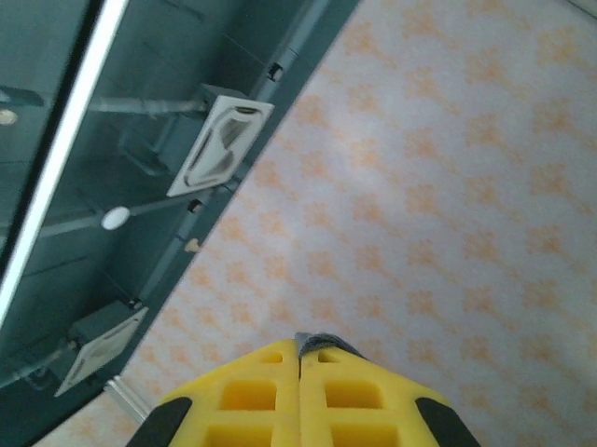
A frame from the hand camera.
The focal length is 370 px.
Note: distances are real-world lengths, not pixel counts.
The segment joining point 459,349 and point 31,81 has a length of 264.0 centimeters.
Relative to the camera, point 449,342 sits at a depth of 65.0 centimeters.
Point 349,295 is at a depth of 69.7 centimeters.
Taking depth into account, point 449,342 and point 376,389 are 65.9 centimeters apart.
